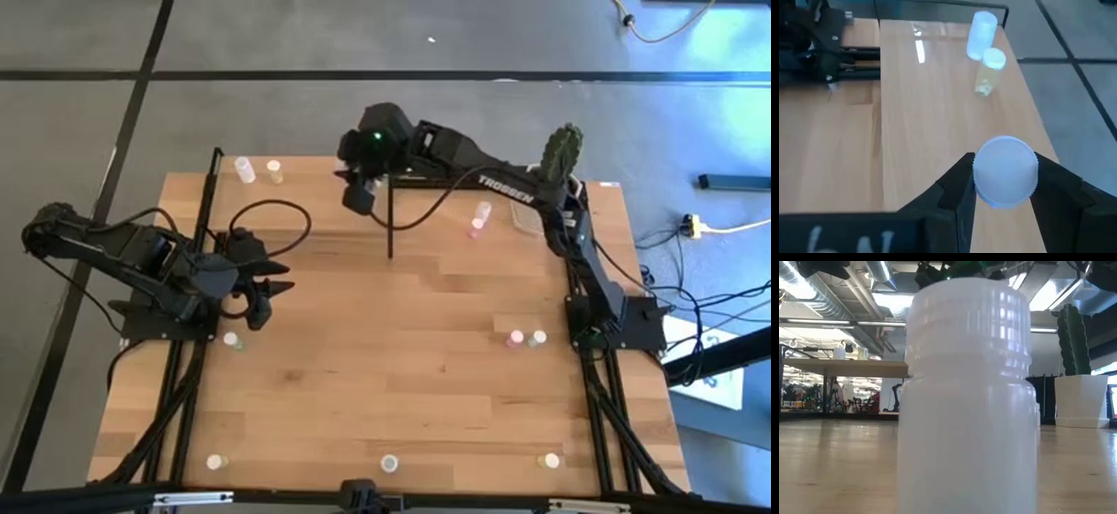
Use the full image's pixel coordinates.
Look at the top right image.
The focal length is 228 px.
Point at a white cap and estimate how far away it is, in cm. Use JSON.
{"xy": [1004, 172], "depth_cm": 9.0}
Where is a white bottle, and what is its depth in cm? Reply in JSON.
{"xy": [982, 33], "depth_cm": 30.4}
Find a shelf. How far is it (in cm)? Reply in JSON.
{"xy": [918, 105], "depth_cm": 27.3}
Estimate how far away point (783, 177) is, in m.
0.331
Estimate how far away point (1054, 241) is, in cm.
7.7
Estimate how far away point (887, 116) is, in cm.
25.7
